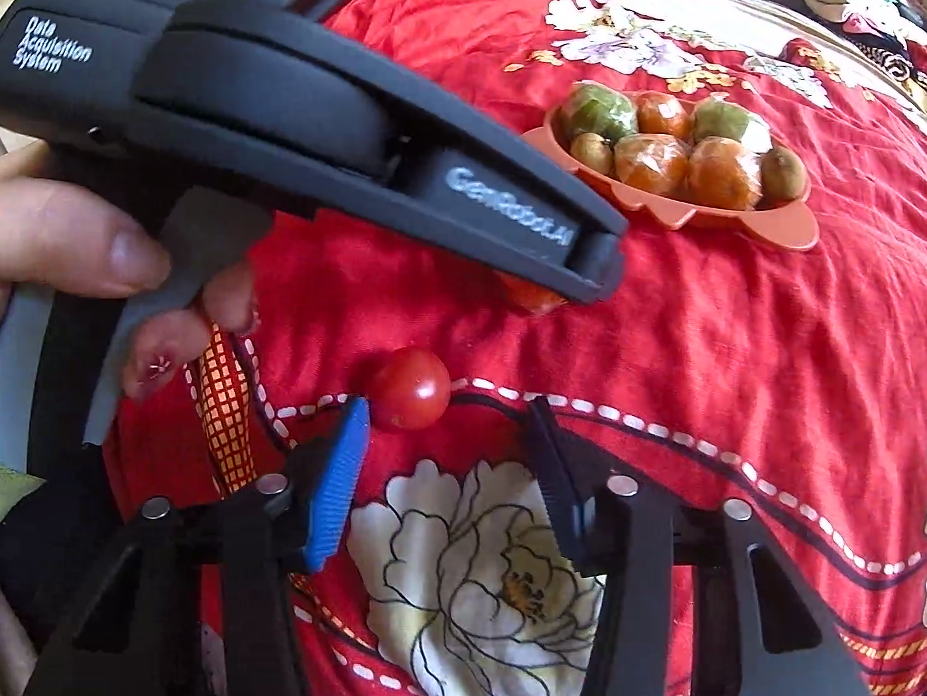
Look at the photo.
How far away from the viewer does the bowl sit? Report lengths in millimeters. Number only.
126

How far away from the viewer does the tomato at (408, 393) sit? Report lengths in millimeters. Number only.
125

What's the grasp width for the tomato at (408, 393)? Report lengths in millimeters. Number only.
26

